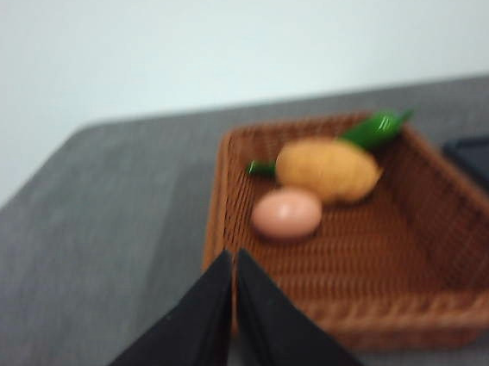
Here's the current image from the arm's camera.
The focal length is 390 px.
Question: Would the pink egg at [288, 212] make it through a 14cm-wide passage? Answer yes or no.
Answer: Yes

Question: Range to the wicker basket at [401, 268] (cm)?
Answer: 30cm

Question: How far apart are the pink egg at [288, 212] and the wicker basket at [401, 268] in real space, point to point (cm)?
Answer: 9cm

